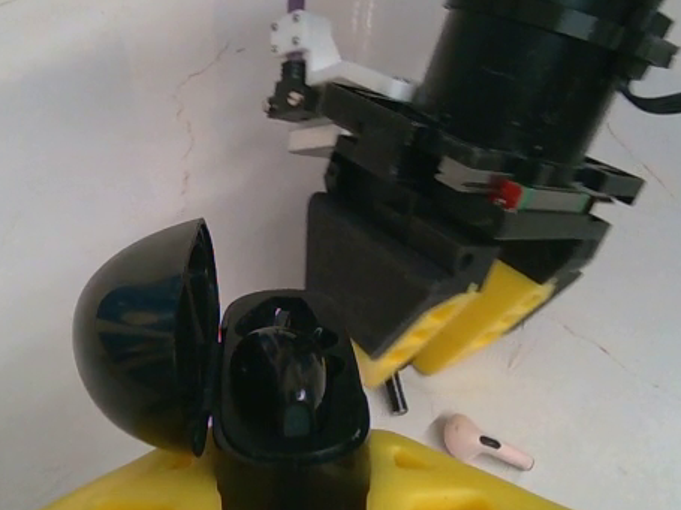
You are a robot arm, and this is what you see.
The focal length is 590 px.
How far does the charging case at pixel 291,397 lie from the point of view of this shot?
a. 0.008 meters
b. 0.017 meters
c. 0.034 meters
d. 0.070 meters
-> d
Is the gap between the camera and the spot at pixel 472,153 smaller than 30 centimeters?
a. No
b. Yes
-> b
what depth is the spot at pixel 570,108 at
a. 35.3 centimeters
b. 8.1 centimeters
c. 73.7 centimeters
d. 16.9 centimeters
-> d
